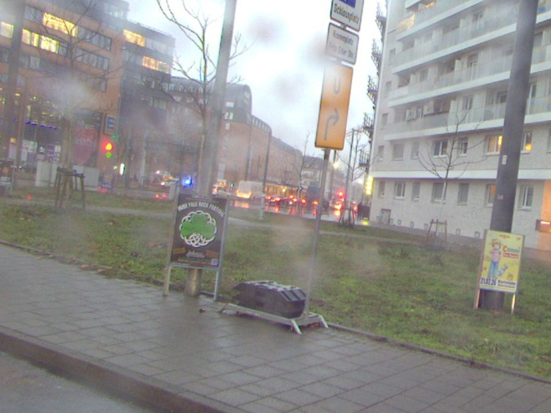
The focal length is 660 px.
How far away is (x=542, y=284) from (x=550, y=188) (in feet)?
73.5

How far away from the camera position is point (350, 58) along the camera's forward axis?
7.17m

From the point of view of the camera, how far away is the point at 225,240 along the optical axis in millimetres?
8519

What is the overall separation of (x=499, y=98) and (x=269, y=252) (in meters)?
30.2

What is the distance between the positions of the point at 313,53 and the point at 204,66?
6244mm

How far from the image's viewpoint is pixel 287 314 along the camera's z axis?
7284 mm

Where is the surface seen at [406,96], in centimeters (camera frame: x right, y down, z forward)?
(1051, -851, 5172)

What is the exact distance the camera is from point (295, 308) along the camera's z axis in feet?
23.9

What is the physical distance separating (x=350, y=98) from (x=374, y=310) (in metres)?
3.01

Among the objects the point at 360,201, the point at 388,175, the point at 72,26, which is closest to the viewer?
the point at 360,201

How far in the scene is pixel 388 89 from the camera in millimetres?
58055

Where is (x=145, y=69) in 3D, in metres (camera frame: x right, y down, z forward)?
(-2.41, -2.53, 13.31)

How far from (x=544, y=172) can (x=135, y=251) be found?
2763 cm

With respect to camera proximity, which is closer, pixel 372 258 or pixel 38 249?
pixel 38 249

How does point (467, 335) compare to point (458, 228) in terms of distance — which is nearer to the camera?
point (467, 335)

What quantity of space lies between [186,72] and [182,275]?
4.61 metres

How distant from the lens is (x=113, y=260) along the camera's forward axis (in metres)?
10.7

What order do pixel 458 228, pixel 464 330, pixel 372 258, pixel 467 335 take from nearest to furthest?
pixel 467 335
pixel 464 330
pixel 372 258
pixel 458 228

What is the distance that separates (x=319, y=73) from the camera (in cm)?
698

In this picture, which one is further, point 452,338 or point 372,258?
point 372,258

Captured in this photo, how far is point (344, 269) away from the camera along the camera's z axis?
13.8 m

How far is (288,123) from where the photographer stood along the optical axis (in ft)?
23.3

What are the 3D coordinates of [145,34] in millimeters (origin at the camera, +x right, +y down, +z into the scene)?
(-3325, -4370, 18359)
